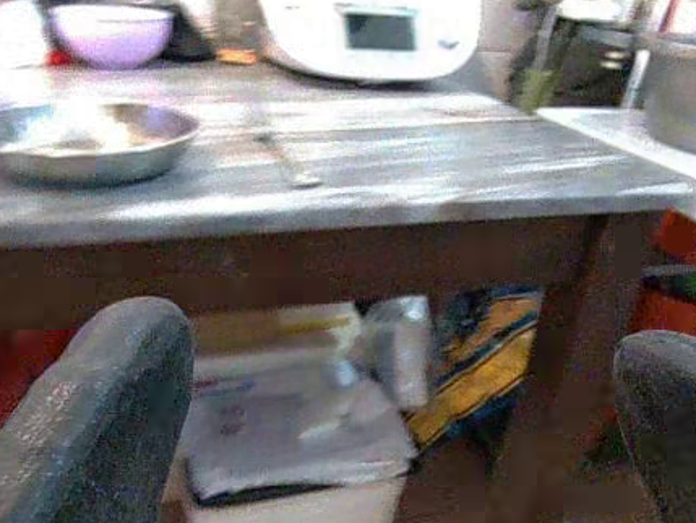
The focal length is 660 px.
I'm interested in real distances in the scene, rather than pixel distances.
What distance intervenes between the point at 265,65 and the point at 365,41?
0.175m

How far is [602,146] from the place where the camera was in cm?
65.9

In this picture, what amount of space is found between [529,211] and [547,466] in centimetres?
33.5

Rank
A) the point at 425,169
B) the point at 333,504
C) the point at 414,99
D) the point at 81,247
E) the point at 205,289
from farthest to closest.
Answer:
the point at 333,504
the point at 414,99
the point at 425,169
the point at 205,289
the point at 81,247

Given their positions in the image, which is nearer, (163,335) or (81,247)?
(163,335)

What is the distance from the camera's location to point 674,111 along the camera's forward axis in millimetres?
694

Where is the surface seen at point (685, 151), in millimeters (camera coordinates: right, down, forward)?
(358, -116, 694)

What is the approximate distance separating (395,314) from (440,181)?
599 millimetres

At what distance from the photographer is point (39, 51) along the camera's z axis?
84.4 cm

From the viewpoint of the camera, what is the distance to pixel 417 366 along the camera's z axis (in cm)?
104.8

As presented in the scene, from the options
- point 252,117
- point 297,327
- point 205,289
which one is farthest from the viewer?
point 297,327

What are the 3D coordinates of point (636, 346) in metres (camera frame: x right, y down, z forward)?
(0.043, 0.013, 0.095)

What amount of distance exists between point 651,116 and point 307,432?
60.3 centimetres

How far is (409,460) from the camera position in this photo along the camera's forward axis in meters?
0.906

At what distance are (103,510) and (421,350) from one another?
1008 millimetres

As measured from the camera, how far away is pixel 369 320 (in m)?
1.116

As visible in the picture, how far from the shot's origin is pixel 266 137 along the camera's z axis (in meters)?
0.592

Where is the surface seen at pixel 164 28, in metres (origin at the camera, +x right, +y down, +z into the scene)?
(-0.234, -0.297, 0.859)

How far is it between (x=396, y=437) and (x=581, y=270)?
0.441 m

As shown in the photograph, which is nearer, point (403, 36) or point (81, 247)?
point (81, 247)

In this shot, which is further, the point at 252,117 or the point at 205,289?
the point at 252,117

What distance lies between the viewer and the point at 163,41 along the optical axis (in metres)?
0.872

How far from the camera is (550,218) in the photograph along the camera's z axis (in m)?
0.547
